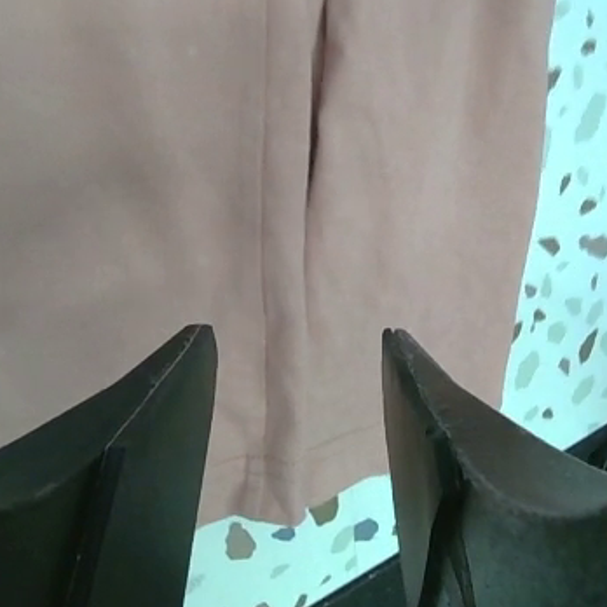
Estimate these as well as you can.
* **measured fingertip distance to the cloth at pixel 239,34:** 0.113 m
